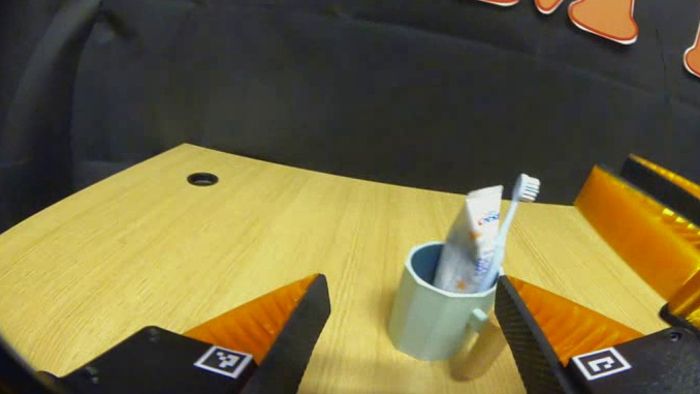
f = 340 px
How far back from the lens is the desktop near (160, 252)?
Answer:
About 14.4 inches from the camera.
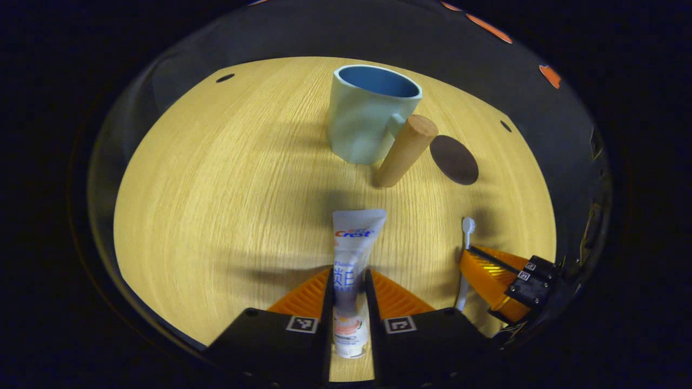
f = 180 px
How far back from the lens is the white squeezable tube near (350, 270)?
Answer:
About 5.0 inches from the camera.
